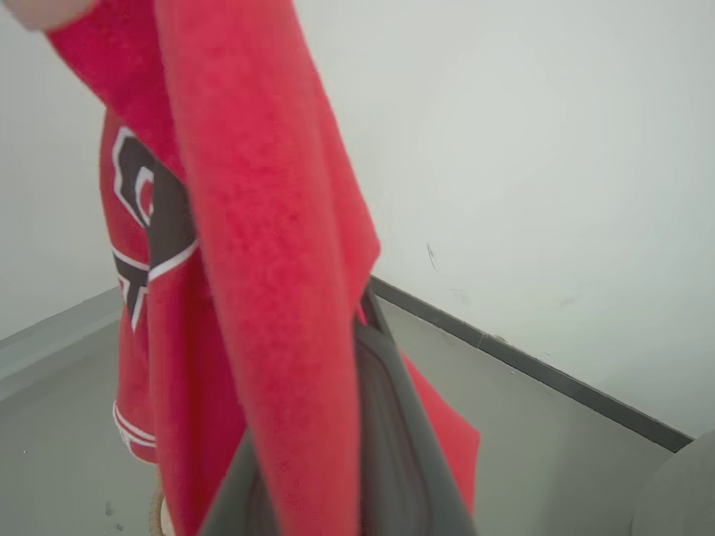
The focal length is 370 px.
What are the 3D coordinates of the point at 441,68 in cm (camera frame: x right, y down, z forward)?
(14.2, -34.3, 67.8)

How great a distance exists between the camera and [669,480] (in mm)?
433

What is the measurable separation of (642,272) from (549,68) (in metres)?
0.345

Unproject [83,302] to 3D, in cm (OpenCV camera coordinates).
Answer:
(-55.8, 6.8, 69.9)

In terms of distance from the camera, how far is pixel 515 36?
1.974ft

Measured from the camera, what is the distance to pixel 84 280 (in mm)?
687

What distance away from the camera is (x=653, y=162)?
0.559 meters

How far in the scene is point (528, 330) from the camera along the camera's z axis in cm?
76.7

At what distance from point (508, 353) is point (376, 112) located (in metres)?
0.574

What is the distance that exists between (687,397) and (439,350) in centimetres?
42.3

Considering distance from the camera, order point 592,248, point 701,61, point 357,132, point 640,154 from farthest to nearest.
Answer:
point 357,132
point 592,248
point 640,154
point 701,61

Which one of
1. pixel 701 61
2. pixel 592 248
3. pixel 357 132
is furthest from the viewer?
pixel 357 132

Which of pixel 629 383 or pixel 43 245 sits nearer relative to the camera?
pixel 43 245

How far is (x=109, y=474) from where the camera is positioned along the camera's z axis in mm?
515

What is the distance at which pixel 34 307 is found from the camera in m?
0.633

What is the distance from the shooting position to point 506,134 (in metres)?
0.658

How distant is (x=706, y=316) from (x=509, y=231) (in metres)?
0.314

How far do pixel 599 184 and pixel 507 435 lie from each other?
448mm

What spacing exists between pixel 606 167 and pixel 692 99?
0.121 metres

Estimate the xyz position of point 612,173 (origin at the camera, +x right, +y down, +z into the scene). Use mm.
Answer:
(378, -139, 593)

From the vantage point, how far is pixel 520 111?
0.634 metres

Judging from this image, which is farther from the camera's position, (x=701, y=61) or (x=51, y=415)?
(x=51, y=415)

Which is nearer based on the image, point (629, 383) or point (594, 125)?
point (594, 125)
